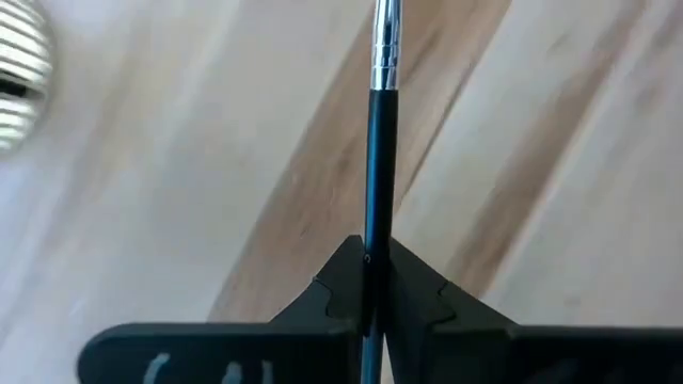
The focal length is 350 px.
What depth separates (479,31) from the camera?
12.4 centimetres

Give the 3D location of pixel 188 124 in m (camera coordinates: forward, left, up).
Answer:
(0.127, 0.058, 0.026)

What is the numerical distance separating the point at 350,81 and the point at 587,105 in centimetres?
8.6

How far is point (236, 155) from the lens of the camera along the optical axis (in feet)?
0.418

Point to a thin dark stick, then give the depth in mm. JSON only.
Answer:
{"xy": [378, 182], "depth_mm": 83}

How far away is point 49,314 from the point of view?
131 mm

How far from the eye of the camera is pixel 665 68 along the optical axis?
12.3cm

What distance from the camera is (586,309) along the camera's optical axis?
0.127 meters

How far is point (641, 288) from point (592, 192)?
40 millimetres

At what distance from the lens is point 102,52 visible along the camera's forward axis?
0.127 meters

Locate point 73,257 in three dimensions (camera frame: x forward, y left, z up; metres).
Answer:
(0.130, 0.103, -0.023)

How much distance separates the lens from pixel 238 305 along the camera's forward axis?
12.9cm

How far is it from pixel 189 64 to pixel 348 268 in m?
0.099

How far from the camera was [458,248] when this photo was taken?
5.00 inches

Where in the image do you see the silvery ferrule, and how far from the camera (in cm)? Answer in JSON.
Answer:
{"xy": [385, 53], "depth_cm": 7.7}

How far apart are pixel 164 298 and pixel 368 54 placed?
118mm
